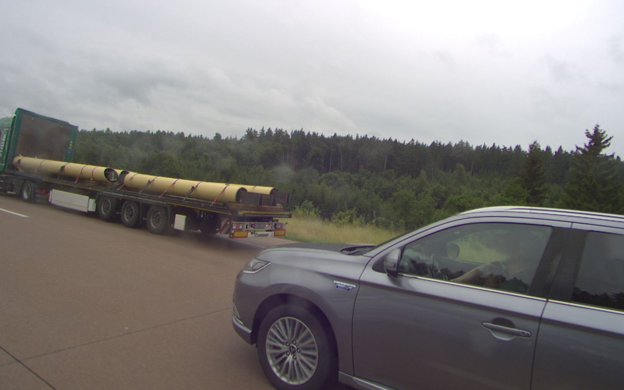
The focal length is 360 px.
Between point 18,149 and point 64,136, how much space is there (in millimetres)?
1825

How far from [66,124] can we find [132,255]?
1303 centimetres

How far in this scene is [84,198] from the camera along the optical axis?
41.4ft

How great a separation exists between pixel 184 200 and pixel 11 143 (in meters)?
11.7

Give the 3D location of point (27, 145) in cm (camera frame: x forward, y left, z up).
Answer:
(1566, 1223, 203)

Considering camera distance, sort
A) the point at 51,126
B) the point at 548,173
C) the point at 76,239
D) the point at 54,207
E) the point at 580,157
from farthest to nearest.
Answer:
1. the point at 548,173
2. the point at 580,157
3. the point at 51,126
4. the point at 54,207
5. the point at 76,239

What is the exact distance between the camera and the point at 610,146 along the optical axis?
35.3 metres

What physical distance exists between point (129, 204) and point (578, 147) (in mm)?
40810

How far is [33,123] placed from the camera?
1578 cm

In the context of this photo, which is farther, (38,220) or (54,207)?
(54,207)

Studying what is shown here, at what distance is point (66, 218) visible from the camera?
458 inches

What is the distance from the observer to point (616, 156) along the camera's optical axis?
1348 inches

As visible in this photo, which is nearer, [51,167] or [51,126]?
[51,167]

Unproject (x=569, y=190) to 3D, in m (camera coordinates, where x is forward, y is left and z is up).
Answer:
(36.12, -25.52, 0.39)

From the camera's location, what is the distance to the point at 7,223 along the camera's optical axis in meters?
9.25

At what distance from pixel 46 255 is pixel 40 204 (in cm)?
1001

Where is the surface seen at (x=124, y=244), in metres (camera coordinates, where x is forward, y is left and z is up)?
(8.48, 4.38, -1.12)

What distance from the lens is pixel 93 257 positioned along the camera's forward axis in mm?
6709

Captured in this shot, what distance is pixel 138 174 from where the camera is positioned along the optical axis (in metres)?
12.6

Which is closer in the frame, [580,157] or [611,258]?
[611,258]

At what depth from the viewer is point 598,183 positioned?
33738 mm

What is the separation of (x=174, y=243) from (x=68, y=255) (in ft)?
10.3

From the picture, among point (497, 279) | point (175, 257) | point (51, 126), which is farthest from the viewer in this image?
point (51, 126)
